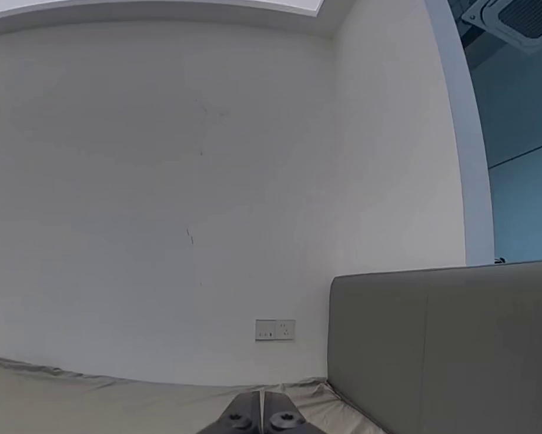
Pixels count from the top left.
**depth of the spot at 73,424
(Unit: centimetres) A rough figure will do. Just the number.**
77

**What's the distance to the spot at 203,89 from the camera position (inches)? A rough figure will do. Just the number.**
62

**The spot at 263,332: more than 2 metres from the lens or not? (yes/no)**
no

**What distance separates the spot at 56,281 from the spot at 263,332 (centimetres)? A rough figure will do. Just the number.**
97

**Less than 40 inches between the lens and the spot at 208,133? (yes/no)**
no

